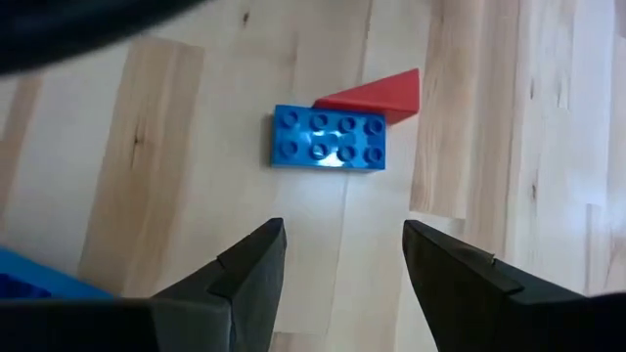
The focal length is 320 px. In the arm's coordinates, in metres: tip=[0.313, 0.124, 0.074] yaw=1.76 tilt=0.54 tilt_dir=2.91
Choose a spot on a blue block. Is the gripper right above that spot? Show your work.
Blue block: at (325, 138)
Spot straight below the gripper: (303, 226)
Gap right in the image ≈ 0.008 m
Gap up in the image ≈ 0.048 m
Image right, in the arm's axes = (cos(yaw), sin(yaw)) = (cos(1.76), sin(1.76)) = (-0.188, 0.982)
Image up, in the arm's axes = (-sin(yaw), cos(yaw)) = (-0.982, -0.188)
Move = gap right × image right + gap up × image up = 0.008 × (-0.188, 0.982) + 0.048 × (-0.982, -0.188) = (-0.049, -0.001) m
New position = tip + move = (0.313, 0.124) + (-0.049, -0.001) = (0.264, 0.123) m
Distance to move = √((-0.049)² + (-0.001)²) = 0.049 m
Lined up (within 0.02 m)? 0.049 ≥ 0.02, so no
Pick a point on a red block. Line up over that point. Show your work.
Red block: at (387, 97)
Spot straight below the gripper: (303, 226)
Gap right in the image ≈ 0.042 m
Gap up in the image ≈ 0.072 m
Image right, in the arm's axes = (cos(yaw), sin(yaw)) = (cos(1.76), sin(1.76)) = (-0.188, 0.982)
Image up, in the arm's axes = (-sin(yaw), cos(yaw)) = (-0.982, -0.188)
Move = gap right × image right + gap up × image up = 0.042 × (-0.188, 0.982) + 0.072 × (-0.982, -0.188) = (-0.079, 0.028) m
New position = tip + move = (0.313, 0.124) + (-0.079, 0.028) = (0.234, 0.152) m
Distance to move = √((-0.079)² + 0.028²) = 0.084 m
Already lined up (within 0.02 m)? 0.084 ≥ 0.02, so no
